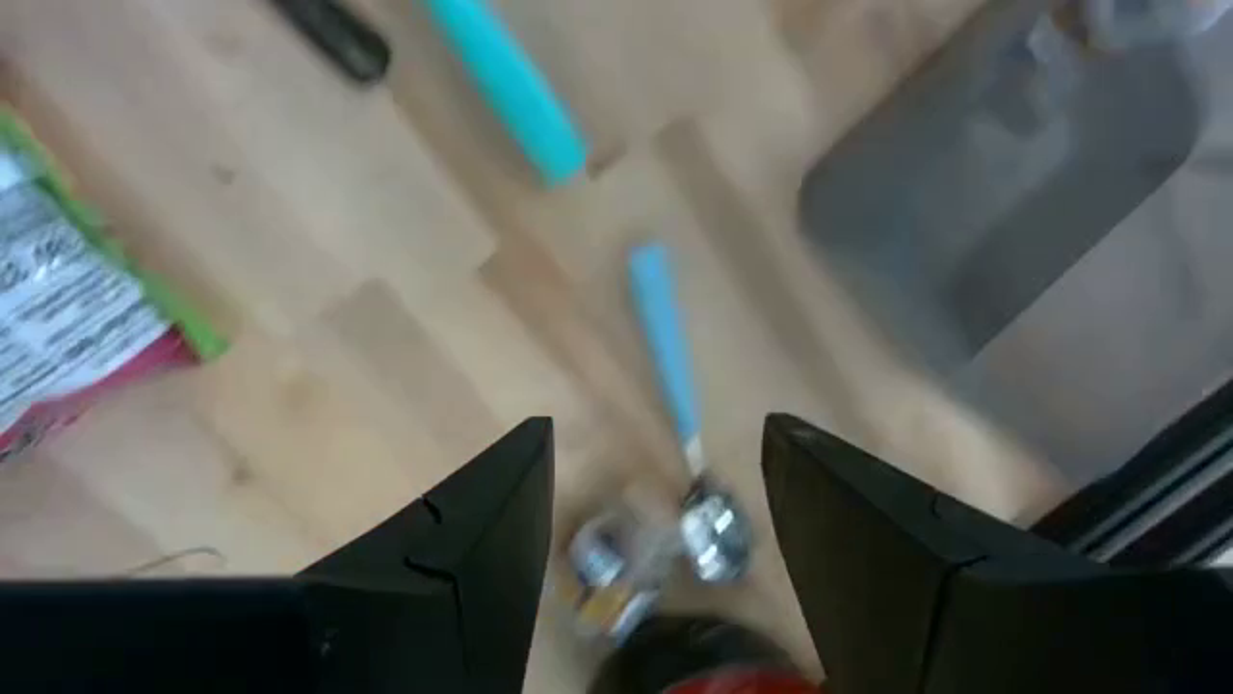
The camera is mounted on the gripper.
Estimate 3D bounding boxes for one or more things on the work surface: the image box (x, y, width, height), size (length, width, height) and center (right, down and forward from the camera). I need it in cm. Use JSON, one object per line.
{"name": "blue handled spoon", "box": [628, 243, 125, 339], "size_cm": [15.9, 3.0, 1.6], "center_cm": [3.2, 3.3, 27.1]}

